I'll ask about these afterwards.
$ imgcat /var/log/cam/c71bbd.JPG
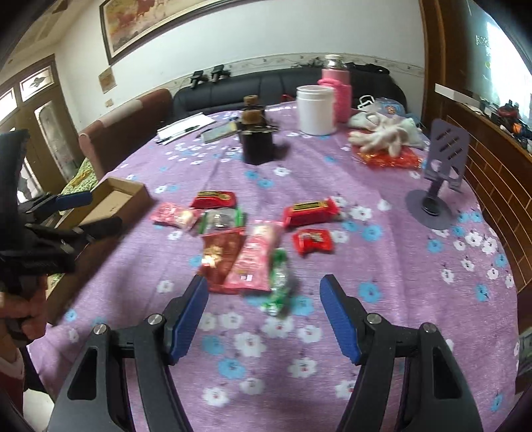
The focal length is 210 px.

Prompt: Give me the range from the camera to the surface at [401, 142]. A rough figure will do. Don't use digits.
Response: Thirty centimetres

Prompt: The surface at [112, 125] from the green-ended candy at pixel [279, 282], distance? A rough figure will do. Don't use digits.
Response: One hundred sixty-one centimetres

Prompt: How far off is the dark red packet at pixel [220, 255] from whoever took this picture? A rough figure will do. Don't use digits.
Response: Twenty centimetres

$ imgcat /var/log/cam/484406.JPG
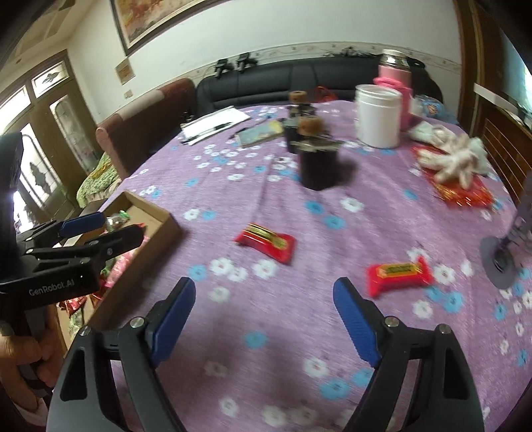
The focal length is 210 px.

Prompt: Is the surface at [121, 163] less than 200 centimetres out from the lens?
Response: Yes

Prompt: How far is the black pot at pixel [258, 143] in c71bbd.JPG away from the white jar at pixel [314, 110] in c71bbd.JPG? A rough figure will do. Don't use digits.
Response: Sixteen centimetres

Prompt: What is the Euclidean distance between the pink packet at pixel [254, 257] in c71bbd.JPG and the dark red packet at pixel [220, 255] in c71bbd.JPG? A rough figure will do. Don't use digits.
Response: Four centimetres

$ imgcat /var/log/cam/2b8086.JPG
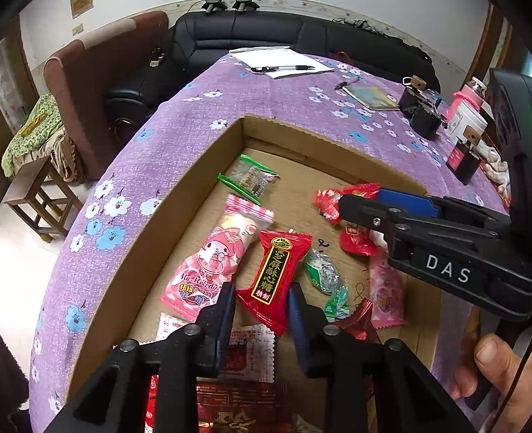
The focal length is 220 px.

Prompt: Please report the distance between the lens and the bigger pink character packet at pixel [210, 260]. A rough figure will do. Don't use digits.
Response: Thirteen centimetres

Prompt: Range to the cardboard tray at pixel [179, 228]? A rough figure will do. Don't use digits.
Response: Sixteen centimetres

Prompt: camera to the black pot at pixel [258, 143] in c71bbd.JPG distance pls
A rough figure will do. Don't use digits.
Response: Thirty-two centimetres

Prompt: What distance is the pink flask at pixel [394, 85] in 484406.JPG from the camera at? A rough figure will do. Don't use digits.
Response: Twenty-seven centimetres

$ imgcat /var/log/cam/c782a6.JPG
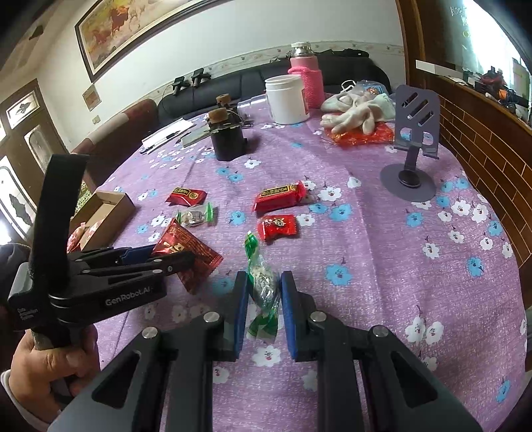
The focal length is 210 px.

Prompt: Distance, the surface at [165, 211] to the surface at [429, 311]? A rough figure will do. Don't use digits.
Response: Thirty-six centimetres

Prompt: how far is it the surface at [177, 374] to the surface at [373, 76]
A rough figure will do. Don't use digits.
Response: One hundred sixty-one centimetres

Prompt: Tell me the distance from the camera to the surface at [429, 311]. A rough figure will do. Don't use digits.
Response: Eleven centimetres

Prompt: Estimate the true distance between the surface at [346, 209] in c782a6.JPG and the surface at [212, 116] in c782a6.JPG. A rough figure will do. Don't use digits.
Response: Twenty-seven centimetres

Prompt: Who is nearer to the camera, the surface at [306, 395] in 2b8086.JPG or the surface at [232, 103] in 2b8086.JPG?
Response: The surface at [306, 395] in 2b8086.JPG

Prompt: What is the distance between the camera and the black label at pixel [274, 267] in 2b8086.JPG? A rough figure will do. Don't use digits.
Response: Thirteen centimetres

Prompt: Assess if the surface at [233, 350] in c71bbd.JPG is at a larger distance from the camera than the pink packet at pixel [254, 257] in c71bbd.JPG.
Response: No

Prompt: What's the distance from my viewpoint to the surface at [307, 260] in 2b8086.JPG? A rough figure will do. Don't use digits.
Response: Fifteen centimetres

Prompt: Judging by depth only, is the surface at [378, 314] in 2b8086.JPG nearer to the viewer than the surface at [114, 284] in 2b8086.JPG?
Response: No

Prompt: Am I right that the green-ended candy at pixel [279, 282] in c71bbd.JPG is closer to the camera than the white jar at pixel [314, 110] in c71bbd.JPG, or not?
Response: Yes

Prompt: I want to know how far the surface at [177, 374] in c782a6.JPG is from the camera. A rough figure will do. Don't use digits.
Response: Five centimetres

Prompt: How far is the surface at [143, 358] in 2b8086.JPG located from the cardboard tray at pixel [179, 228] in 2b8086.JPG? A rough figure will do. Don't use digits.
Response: Eleven centimetres

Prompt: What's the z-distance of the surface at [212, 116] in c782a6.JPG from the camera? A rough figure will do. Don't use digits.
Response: Thirty-one centimetres

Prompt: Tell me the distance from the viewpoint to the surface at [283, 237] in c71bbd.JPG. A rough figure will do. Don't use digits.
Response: Twenty-three centimetres

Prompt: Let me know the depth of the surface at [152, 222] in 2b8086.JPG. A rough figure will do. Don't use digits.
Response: Thirteen centimetres

